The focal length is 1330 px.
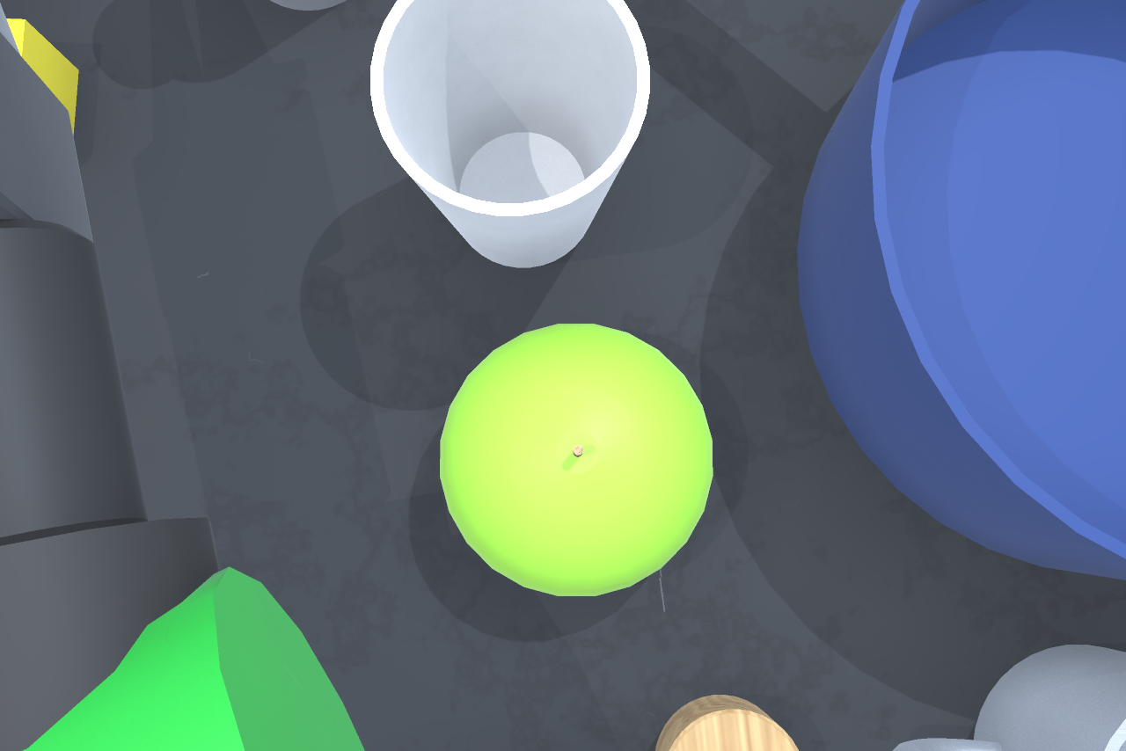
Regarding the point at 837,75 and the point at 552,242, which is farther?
the point at 837,75

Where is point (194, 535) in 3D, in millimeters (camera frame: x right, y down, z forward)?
(-75, 33, 272)

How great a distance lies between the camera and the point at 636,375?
0.357 meters

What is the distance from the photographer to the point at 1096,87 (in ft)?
1.404

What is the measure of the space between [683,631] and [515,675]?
0.175 ft

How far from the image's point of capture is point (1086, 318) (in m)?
0.419

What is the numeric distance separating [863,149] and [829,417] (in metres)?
0.120

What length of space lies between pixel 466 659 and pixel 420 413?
0.254 feet

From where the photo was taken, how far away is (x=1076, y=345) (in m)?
0.419

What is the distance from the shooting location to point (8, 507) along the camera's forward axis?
0.257 m

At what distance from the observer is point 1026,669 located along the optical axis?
15.77 inches

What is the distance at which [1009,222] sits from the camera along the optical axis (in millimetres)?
423

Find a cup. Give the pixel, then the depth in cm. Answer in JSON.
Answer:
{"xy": [512, 113], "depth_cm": 41.1}

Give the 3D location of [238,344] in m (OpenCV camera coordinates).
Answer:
(-0.103, -0.010, 0.422)

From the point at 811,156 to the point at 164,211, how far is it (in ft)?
0.684

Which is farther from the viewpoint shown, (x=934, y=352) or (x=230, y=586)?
(x=934, y=352)

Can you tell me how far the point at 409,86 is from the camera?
342 mm

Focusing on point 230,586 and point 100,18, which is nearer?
point 230,586
